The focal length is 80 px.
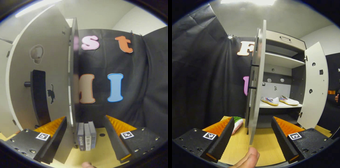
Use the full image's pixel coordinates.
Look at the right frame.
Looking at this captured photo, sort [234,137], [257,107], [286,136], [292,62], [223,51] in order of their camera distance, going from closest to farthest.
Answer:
[286,136], [257,107], [234,137], [292,62], [223,51]

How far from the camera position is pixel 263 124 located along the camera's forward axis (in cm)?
59.3

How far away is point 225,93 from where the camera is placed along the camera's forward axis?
88.1cm

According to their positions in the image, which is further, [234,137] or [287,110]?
[287,110]

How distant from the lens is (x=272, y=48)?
68.2cm

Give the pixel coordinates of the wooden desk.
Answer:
[265, 144]

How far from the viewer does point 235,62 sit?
0.96 meters

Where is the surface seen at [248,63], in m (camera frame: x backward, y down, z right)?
(-0.982, -0.325, -0.109)

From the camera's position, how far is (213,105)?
2.422 feet

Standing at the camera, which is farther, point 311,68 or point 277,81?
point 277,81

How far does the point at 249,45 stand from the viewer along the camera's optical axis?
1010 mm

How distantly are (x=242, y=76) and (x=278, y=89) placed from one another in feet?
1.60

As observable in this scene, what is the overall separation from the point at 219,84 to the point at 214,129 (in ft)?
2.81

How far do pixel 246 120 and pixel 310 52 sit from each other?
89.7 centimetres

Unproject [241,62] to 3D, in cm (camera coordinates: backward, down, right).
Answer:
(-96.9, -34.4, -19.5)

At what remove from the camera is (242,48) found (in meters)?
1.00

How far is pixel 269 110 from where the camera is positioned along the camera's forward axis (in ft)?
2.55

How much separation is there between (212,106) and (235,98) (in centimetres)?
32.9
